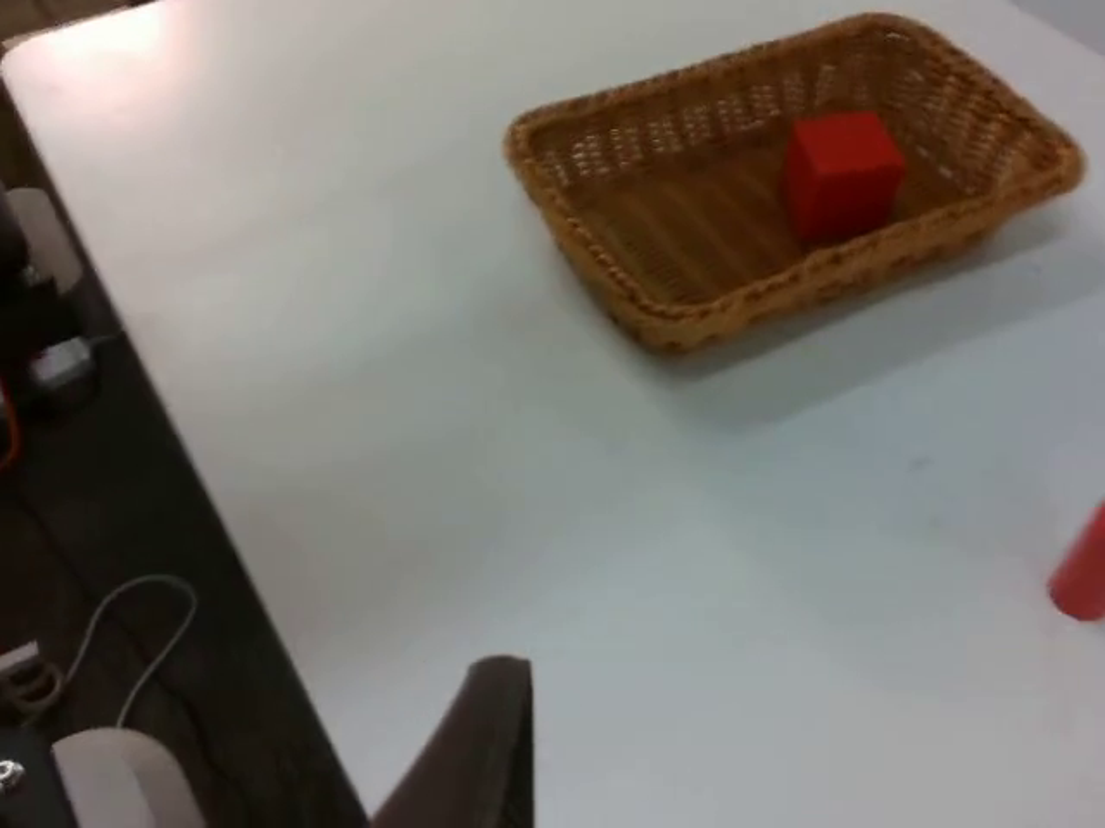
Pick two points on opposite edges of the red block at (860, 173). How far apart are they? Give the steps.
Physical size: about 6.6 cm
Edge pixels: (784, 184), (904, 167)
Size in pixels = sqrt((904 - 784)^2 + (184 - 167)^2) = 121 px
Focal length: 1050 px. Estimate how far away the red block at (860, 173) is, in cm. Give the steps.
Distance from the camera = focal length * physical size / size in pixels = 1050 * 6.6 / 121 = 57.3 cm
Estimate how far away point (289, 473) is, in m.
0.531
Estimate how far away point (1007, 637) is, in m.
0.469
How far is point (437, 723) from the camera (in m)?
0.447
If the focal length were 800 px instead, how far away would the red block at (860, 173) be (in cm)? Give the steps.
Distance from the camera = focal length * physical size / size in pixels = 800 * 6.6 / 121 = 43.6 cm
